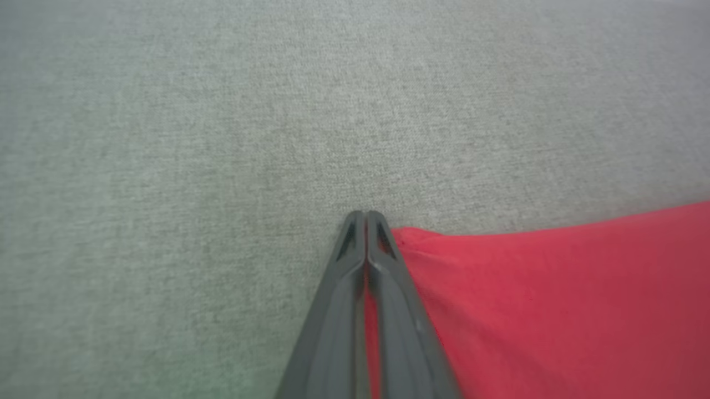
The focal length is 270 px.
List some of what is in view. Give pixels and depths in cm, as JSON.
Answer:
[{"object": "red hem", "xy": [527, 300], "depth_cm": 9.4}]

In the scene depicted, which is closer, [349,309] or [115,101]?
[349,309]

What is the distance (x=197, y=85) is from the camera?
104mm

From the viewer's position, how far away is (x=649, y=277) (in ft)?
0.330

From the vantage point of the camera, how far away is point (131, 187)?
0.086 meters

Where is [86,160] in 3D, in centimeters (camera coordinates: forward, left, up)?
(8.7, 9.3, 1.7)

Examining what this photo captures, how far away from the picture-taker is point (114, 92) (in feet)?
0.321

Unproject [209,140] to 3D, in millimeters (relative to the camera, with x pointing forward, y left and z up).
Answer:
(96, 53, 26)

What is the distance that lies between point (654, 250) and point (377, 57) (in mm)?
142

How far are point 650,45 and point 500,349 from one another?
0.242 meters

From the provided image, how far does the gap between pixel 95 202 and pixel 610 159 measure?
211mm

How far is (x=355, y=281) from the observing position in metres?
0.073

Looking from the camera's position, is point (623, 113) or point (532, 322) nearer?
point (532, 322)

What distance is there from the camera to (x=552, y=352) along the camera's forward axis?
89 mm

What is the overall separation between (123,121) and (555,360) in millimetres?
174

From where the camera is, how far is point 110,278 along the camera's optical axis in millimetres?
77

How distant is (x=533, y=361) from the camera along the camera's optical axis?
0.088 m
